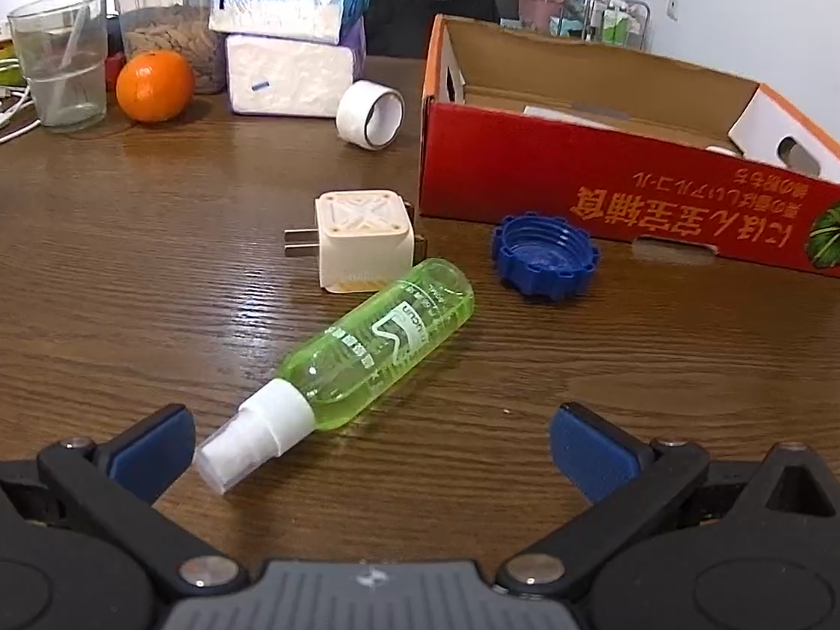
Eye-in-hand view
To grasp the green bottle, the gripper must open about 3.0 cm.
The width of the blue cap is 5.2 cm.
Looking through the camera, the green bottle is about 18.9 cm away.
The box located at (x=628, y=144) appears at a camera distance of 26.5 cm.
